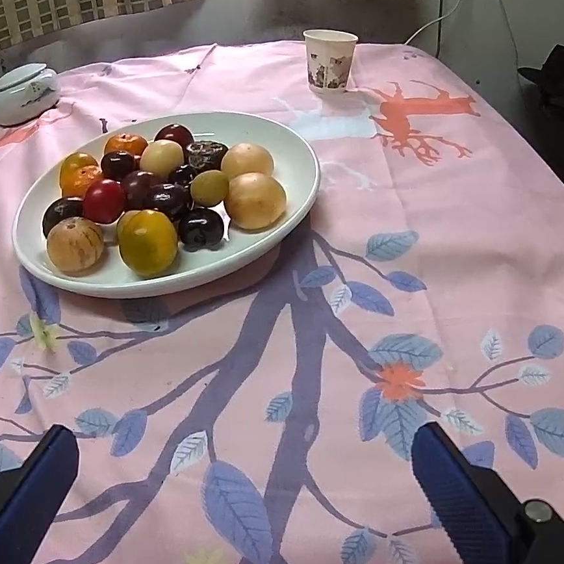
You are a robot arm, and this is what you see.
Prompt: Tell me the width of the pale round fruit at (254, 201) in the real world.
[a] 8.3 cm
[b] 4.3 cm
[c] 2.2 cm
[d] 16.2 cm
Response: [b] 4.3 cm

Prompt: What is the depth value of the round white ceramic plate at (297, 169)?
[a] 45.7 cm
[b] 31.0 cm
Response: [b] 31.0 cm

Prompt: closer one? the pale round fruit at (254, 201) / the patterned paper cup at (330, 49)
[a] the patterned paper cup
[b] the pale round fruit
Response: [b] the pale round fruit

